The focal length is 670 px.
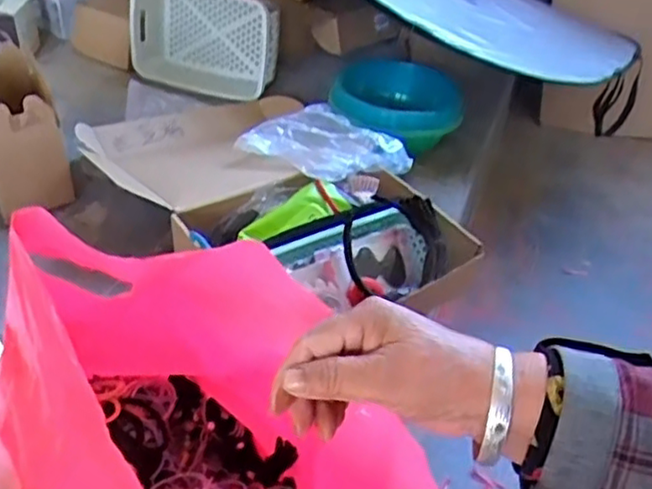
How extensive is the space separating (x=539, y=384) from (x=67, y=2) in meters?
1.561

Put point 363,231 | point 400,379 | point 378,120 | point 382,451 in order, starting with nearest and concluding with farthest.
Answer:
1. point 400,379
2. point 382,451
3. point 363,231
4. point 378,120

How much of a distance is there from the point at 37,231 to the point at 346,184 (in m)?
0.602

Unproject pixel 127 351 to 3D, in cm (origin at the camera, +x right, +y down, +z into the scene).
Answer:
(-17.8, 9.7, 59.7)

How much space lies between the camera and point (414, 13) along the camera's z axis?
1.183m

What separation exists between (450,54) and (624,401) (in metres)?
1.044

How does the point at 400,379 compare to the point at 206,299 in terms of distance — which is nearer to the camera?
the point at 400,379

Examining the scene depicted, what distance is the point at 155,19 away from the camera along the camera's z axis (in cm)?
150.2

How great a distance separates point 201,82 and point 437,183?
0.566m

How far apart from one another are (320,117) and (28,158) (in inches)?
17.60

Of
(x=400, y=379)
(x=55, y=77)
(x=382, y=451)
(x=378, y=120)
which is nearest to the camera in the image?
(x=400, y=379)

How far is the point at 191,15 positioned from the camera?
1506mm

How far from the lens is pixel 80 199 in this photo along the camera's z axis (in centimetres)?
110.3

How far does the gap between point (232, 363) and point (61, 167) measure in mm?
568

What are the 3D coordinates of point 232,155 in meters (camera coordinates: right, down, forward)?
(-0.148, -0.141, 1.055)

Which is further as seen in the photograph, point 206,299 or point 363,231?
point 363,231

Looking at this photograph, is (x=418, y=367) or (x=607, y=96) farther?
(x=607, y=96)

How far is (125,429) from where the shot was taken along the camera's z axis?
0.576 meters

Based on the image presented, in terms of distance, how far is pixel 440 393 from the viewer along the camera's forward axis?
0.341m

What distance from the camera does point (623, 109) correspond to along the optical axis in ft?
4.229

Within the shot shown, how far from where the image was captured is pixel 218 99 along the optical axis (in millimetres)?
1439

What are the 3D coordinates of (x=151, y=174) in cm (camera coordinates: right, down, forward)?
(-29.5, -11.8, 112.1)

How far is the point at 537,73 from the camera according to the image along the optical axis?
1.147 metres
